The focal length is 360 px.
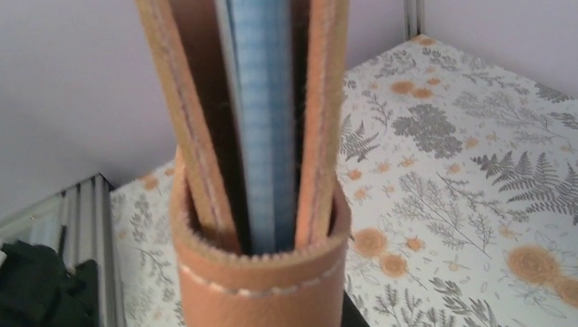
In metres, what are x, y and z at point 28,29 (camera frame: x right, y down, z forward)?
(-0.385, -0.199, 0.514)

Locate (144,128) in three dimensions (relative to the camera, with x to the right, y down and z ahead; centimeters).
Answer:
(-27.7, -6.8, 68.0)

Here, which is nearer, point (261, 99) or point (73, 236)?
point (261, 99)

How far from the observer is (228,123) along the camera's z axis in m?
0.07

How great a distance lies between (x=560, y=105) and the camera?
0.53 m

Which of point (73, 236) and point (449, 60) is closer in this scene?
point (73, 236)

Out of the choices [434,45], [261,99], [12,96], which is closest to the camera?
[261,99]

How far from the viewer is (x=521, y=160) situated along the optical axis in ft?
1.59

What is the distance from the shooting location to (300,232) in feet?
0.21

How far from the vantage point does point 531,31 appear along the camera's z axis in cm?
55.6

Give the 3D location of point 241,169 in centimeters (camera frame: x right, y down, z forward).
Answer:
(-0.9, 0.1, 6.5)

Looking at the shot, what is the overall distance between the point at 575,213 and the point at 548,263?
7.7cm

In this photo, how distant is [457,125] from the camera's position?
0.56 m

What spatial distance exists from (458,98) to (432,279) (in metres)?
0.33

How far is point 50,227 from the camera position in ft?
2.04

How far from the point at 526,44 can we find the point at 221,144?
2.202 feet

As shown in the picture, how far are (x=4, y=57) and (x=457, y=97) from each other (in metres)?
0.71

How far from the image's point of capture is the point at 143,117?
0.67 m

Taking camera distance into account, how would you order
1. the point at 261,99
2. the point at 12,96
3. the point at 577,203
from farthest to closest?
the point at 12,96 > the point at 577,203 > the point at 261,99

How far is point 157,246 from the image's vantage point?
1.761 ft

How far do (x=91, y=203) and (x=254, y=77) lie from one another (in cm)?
68.6

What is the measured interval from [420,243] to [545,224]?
13.9 cm
